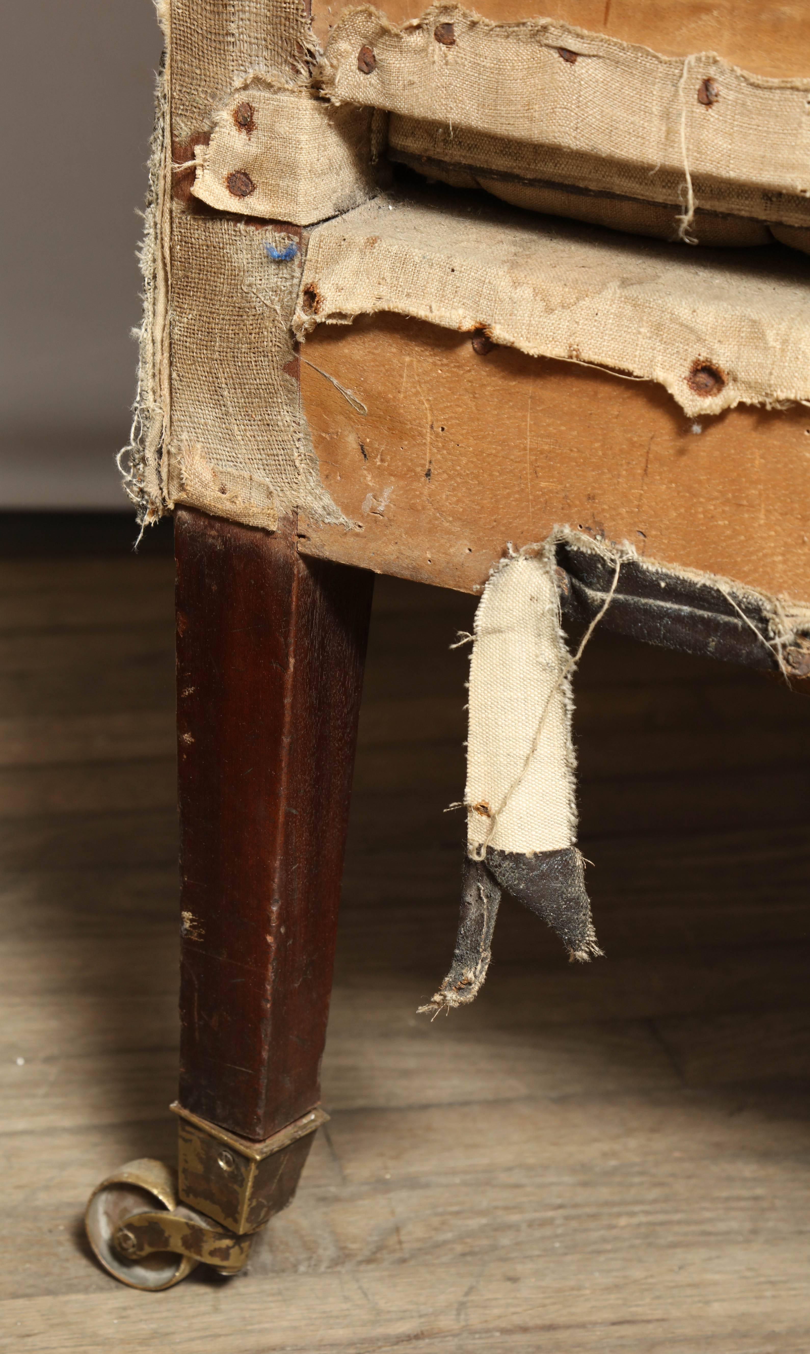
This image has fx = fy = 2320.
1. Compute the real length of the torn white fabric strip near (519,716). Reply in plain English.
Somewhere around 96 mm.
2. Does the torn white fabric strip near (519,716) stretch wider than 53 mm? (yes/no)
no
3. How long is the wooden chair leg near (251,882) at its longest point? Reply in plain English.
My estimate is 271 mm.
